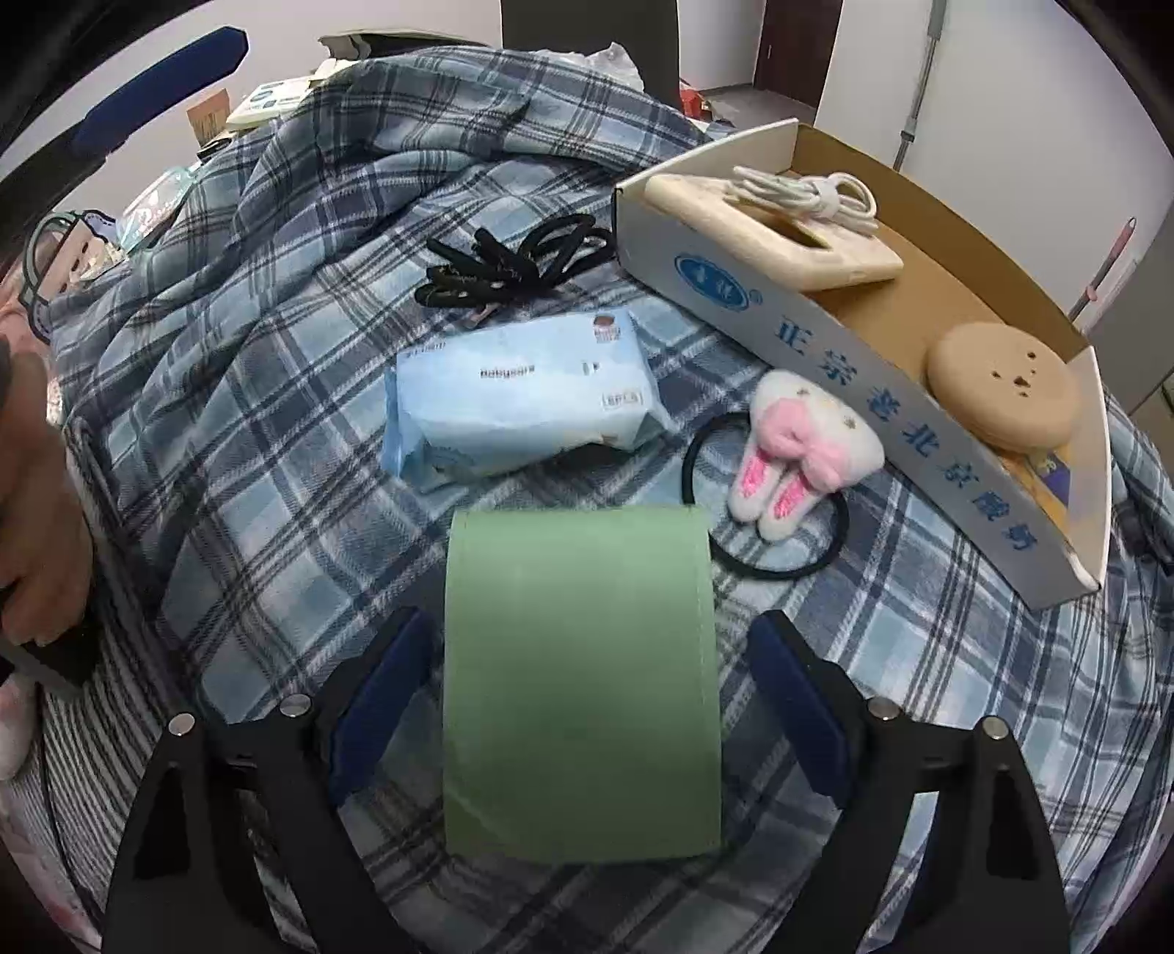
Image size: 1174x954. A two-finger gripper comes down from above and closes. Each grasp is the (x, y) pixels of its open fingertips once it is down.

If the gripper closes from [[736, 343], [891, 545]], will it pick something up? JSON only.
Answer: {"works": false, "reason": "blocked"}

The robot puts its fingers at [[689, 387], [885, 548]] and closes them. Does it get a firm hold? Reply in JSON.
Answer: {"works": true}

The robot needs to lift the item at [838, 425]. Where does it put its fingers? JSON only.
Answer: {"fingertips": [[705, 401], [860, 539]]}

